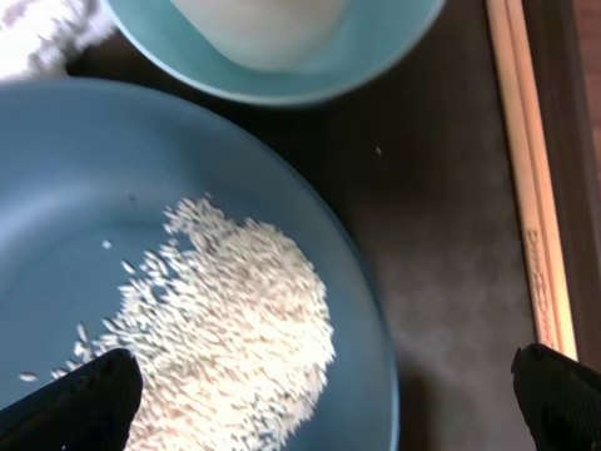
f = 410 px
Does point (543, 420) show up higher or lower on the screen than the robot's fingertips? lower
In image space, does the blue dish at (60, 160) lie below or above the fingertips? above
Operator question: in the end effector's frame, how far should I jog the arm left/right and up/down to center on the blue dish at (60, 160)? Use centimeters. 9.4 to the left and 2.9 up
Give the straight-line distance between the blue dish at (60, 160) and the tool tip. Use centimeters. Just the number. 12.1
